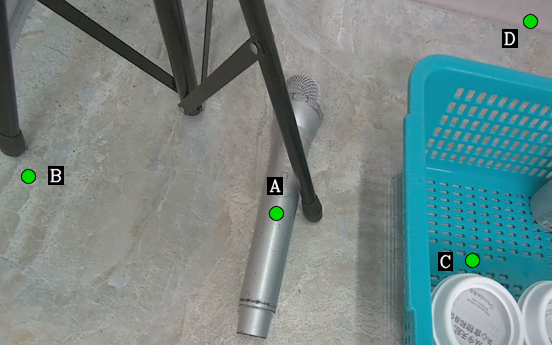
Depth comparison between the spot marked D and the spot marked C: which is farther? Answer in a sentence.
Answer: Depth comparison of the spot marked D and the spot marked C: the farther is the spot marked D.
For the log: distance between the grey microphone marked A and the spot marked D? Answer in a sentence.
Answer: The straight-line distance between the grey microphone marked A and the spot marked D is 46.6 cm.
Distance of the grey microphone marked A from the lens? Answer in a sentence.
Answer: The grey microphone marked A lies at roughly 29.8 cm from the camera.
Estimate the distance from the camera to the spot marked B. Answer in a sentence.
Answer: The estimated depth of the spot marked B from the camera is 33.6 cm.
